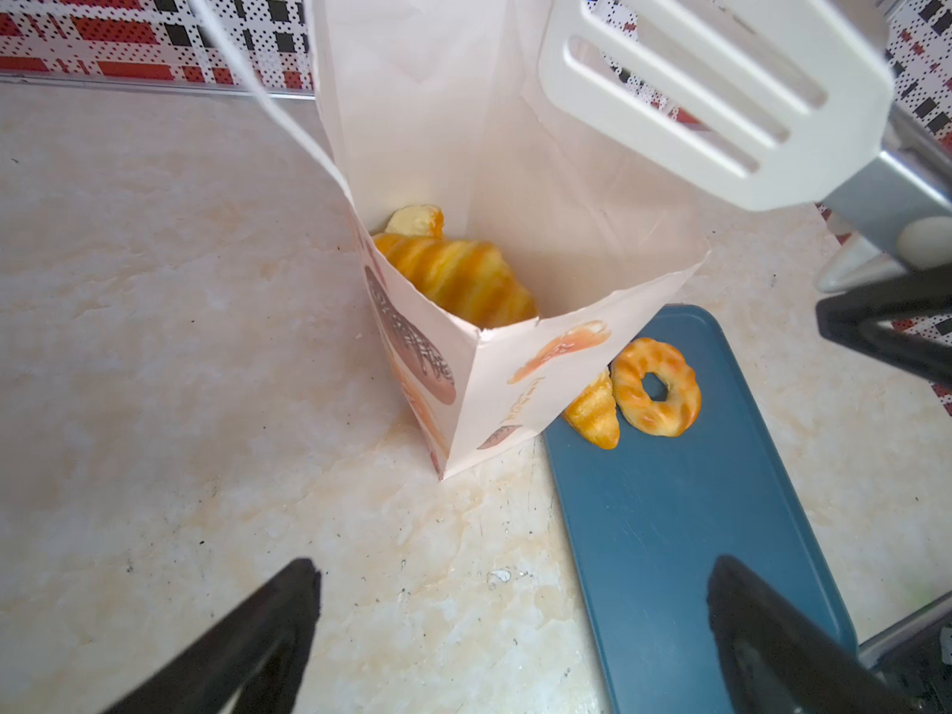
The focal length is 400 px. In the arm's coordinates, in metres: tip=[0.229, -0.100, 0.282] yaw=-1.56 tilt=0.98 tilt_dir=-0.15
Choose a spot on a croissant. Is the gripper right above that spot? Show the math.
Croissant: at (459, 271)
Spot straight below the gripper: (432, 587)
Offset right in the image ≈ -0.008 m, after correcting for the viewing angle (in raw pixels, the point is right of the landing spot)
Offset up in the image ≈ 0.169 m
Image right, in the arm's axes = (cos(yaw), sin(yaw)) = (cos(-1.56), sin(-1.56)) = (0.011, -1.000)
Image up, in the arm's axes = (-sin(yaw), cos(yaw)) = (1.000, 0.011)
Move = offset right × image right + offset up × image up = -0.008 × (0.011, -1.000) + 0.169 × (1.000, 0.011) = (0.169, 0.010) m
New position = tip + move = (0.229, -0.100) + (0.169, 0.010) = (0.398, -0.090) m
Distance to move = √(0.169² + 0.010²) = 0.169 m
Lined up (within 0.02 m)? 0.169 ≥ 0.02, so no
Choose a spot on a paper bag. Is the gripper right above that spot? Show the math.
Paper bag: at (447, 132)
Spot straight below the gripper: (432, 587)
Offset right in the image ≈ -0.025 m, after correcting for the viewing angle (in raw pixels, the point is right of the landing spot)
Offset up in the image ≈ 0.286 m
Image right, in the arm's axes = (cos(yaw), sin(yaw)) = (cos(-1.56), sin(-1.56)) = (0.011, -1.000)
Image up, in the arm's axes = (-sin(yaw), cos(yaw)) = (1.000, 0.011)
Move = offset right × image right + offset up × image up = -0.025 × (0.011, -1.000) + 0.286 × (1.000, 0.011) = (0.286, 0.028) m
New position = tip + move = (0.229, -0.100) + (0.286, 0.028) = (0.515, -0.072) m
Distance to move = √(0.286² + 0.028²) = 0.287 m
Lined up (within 0.02 m)? 0.287 ≥ 0.02, so no
